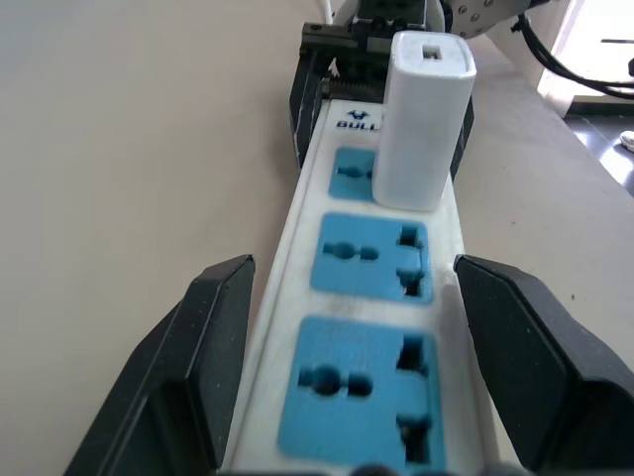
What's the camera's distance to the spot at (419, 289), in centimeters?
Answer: I'd say 11 cm.
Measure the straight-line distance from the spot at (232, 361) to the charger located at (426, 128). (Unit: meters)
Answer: roughly 0.08 m
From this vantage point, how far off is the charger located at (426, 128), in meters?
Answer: About 0.11 m from the camera.
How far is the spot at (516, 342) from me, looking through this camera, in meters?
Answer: Close to 0.07 m.
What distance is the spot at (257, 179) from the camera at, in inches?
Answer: Roughly 8 in from the viewpoint.
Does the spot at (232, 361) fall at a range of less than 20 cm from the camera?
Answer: yes
